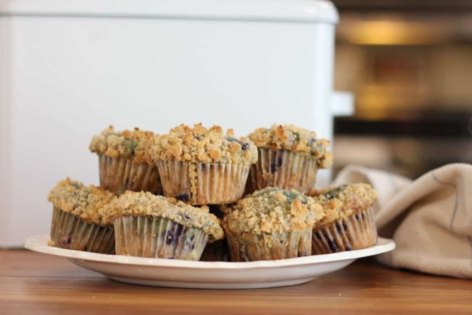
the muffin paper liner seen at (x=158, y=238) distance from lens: 58.1 centimeters
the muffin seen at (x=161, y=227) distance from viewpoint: 58.0 centimeters
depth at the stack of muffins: 62.3 centimeters
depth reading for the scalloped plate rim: 56.5 centimeters
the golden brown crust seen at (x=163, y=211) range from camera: 57.8 centimeters
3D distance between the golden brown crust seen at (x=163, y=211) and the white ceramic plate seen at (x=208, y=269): 4.7 centimeters
